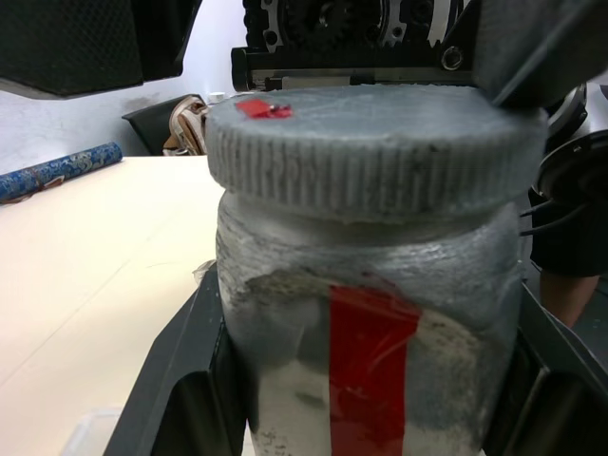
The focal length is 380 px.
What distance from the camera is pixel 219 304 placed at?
70 mm

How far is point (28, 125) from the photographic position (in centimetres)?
79.7

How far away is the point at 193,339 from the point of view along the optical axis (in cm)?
6.3

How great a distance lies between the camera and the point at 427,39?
100mm

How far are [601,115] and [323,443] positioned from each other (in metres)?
0.267

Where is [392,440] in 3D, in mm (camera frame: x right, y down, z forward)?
(15, 36, 61)

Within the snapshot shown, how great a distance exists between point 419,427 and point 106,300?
0.372 m

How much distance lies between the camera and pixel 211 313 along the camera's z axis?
0.068 metres

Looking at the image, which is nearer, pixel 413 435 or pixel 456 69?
pixel 413 435

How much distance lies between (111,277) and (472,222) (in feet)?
1.373

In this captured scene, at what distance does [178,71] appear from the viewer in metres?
0.111

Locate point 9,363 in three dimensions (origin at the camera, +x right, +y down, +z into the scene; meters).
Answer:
(-0.237, 0.111, 0.298)

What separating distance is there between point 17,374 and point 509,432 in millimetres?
350

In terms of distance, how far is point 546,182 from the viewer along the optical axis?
26.4 centimetres

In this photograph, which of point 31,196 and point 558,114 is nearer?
point 558,114

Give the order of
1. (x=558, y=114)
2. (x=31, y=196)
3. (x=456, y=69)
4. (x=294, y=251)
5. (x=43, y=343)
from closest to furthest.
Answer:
(x=294, y=251) → (x=456, y=69) → (x=558, y=114) → (x=43, y=343) → (x=31, y=196)

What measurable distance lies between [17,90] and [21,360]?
31.5 cm

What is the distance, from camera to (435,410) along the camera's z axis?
2.32 inches

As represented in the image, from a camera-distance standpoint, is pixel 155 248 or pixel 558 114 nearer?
pixel 558 114

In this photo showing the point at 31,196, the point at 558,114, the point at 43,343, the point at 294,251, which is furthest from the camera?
the point at 31,196

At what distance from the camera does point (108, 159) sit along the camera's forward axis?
802 millimetres

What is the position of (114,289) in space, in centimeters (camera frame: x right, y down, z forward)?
(-19.3, 6.4, 37.9)

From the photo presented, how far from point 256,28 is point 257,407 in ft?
0.321
